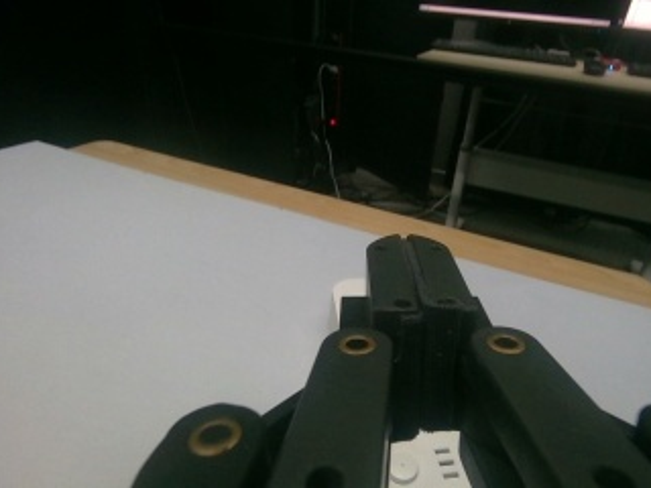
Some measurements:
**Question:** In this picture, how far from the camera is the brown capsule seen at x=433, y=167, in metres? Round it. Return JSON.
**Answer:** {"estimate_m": null}

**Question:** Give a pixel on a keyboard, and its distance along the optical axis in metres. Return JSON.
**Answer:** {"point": [503, 49], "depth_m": 1.4}

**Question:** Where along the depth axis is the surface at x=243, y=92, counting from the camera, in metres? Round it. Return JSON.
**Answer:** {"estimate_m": 1.7}

